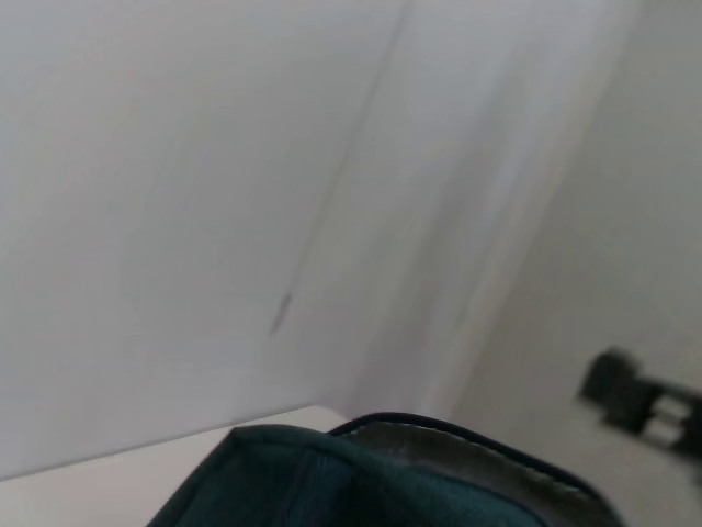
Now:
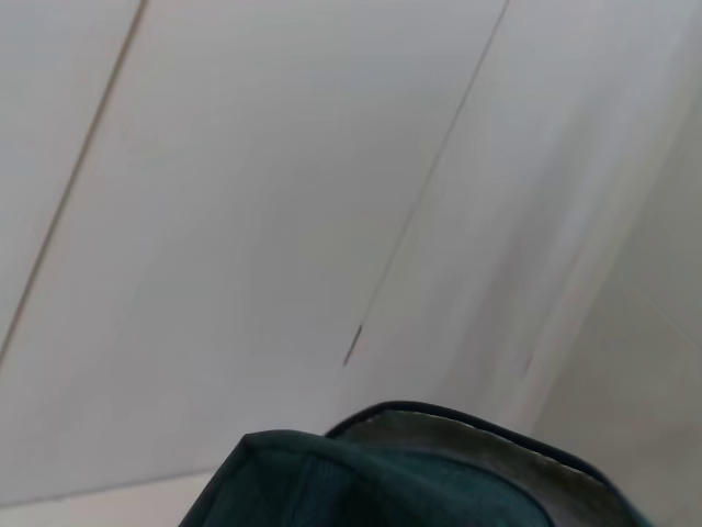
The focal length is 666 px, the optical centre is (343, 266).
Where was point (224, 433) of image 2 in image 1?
[142, 412]
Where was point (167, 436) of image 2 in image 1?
[76, 420]
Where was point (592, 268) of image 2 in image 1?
[525, 225]
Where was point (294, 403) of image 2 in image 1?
[220, 376]
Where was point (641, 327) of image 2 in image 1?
[570, 283]
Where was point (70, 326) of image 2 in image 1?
out of view
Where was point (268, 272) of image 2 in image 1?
[184, 241]
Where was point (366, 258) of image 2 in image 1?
[295, 223]
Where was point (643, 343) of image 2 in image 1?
[572, 298]
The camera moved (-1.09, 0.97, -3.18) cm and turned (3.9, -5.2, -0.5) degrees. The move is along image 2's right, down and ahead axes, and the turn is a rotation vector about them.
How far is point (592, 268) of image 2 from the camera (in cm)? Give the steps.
In image 1: (525, 225)
Lens distortion: small
With the camera's turn undone = (525, 225) rotated by (-3.9, 5.2, 0.5) degrees = (592, 272)
Disparity in y = 272 - 268 = 4 px, too small to triangulate
Depth ≈ 143.7 cm
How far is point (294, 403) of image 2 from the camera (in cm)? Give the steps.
In image 1: (220, 376)
Lens distortion: small
With the camera's turn undone = (220, 376) rotated by (-3.9, 5.2, 0.5) degrees = (279, 421)
Disparity in y = 421 - 403 = 18 px
Pixels from centre = 421 - 266 = 155 px
Depth = (focal length · move down - pixels from centre · move ahead) / disparity = (666 · 0.97 - 155 · (-3.18)) / 18 = (646.02 - (-492.9)) / 18 = 1138.92 / 18 = 63.3 cm
